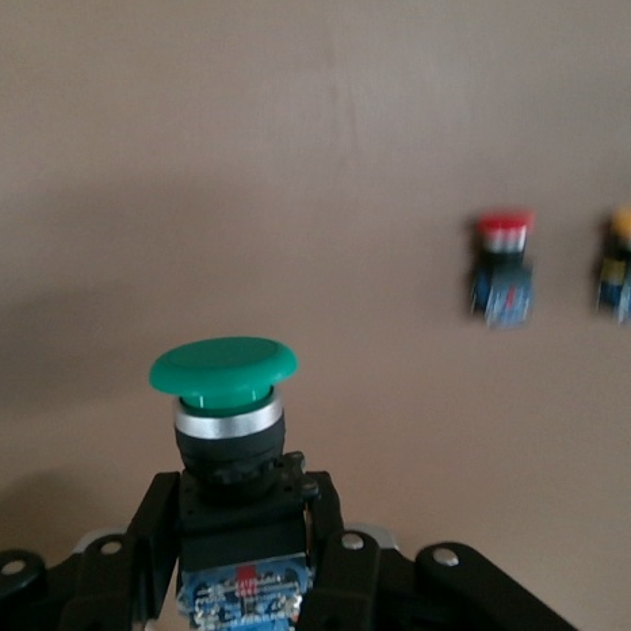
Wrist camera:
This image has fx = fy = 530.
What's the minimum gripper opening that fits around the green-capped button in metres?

0.037 m.

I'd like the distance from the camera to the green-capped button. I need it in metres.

0.137 m.

